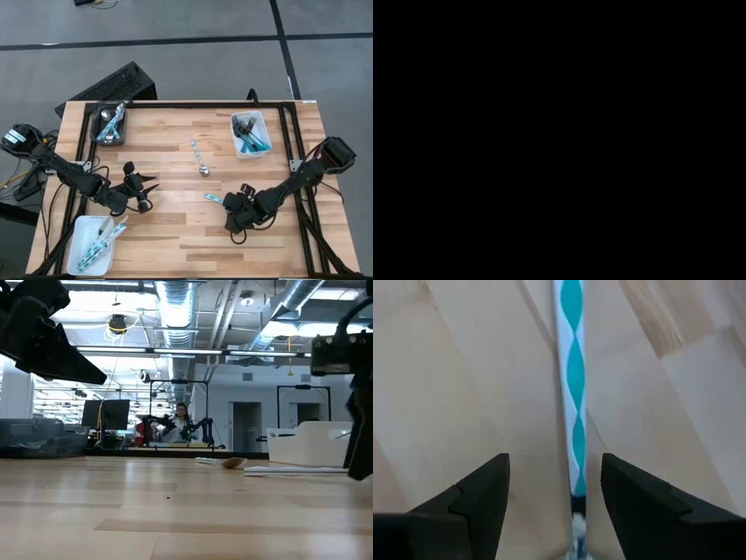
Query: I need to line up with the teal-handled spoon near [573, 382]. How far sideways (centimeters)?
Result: Right by 0.8 cm
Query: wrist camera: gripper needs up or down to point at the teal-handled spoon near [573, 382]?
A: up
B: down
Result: A
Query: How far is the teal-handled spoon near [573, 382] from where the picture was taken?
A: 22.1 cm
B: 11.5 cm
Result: B
